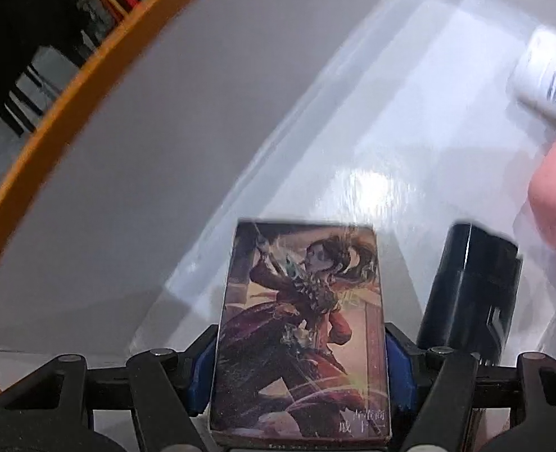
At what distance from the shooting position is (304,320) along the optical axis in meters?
0.130

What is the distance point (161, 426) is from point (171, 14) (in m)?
0.128

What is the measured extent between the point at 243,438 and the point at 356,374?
38mm

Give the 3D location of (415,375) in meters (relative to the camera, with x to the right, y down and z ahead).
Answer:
(0.034, 0.037, 0.096)

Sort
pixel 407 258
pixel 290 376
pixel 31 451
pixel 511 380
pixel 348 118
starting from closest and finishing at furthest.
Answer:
1. pixel 31 451
2. pixel 511 380
3. pixel 290 376
4. pixel 407 258
5. pixel 348 118

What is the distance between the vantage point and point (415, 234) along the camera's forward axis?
17.4 cm

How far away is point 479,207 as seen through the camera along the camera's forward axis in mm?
169

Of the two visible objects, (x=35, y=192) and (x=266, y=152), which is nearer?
(x=35, y=192)

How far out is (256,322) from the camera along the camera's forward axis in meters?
0.131

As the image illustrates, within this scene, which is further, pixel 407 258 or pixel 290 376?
pixel 407 258

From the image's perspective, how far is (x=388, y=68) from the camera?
200 millimetres

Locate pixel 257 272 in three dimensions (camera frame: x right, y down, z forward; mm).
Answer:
(-7, 16, 144)

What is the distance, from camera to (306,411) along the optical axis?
0.359 ft

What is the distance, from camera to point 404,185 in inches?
7.13

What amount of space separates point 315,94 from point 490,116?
0.089m

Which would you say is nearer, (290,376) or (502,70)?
(290,376)

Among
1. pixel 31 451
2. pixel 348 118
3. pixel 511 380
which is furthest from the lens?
pixel 348 118

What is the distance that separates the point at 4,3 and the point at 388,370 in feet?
5.889

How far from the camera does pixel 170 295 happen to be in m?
0.197

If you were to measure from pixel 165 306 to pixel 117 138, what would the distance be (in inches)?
3.51

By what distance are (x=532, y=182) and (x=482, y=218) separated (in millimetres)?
33

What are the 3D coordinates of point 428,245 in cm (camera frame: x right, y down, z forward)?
(6.4, 0.8, 17.1)

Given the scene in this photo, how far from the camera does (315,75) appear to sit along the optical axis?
20.6 cm
